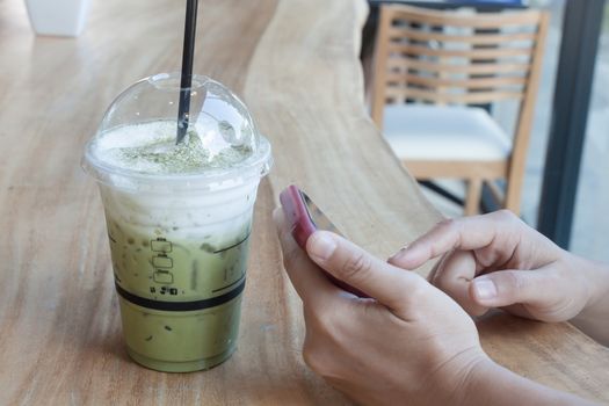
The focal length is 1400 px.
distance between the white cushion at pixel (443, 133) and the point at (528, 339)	6.0 feet
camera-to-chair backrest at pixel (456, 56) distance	11.4 feet
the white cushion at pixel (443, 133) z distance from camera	11.6 feet
